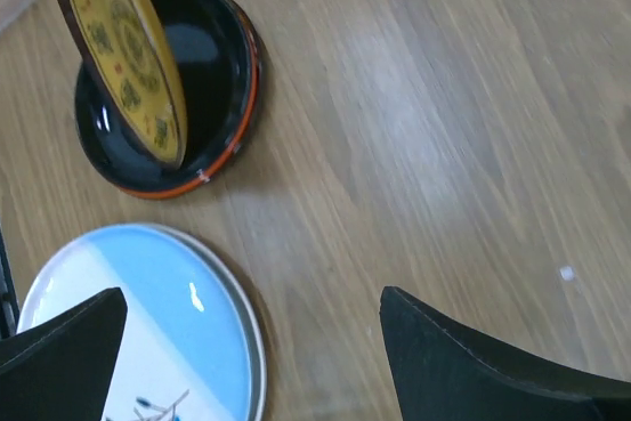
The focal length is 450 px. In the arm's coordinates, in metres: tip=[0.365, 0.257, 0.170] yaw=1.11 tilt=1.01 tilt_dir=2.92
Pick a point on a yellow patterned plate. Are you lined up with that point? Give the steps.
Yellow patterned plate: pixel (120, 3)
Going straight down, the gripper lands at: (343, 289)
Error right in the image ≈ -0.086 m
Error up in the image ≈ 0.147 m
Image right, in the arm's axes = (cos(yaw), sin(yaw)) = (cos(1.11), sin(1.11)) = (0.445, 0.896)
Image up, in the arm's axes = (-sin(yaw), cos(yaw)) = (-0.896, 0.445)
Move = error right · image right + error up · image up = -0.086 · (0.445, 0.896) + 0.147 · (-0.896, 0.445) = (-0.170, -0.012) m
New position = tip + move = (0.365, 0.257) + (-0.170, -0.012) = (0.195, 0.245) m
Distance to move = √((-0.170)² + (-0.012)²) = 0.170 m
Lined up (within 0.02 m)? 0.170 ≥ 0.02, so no
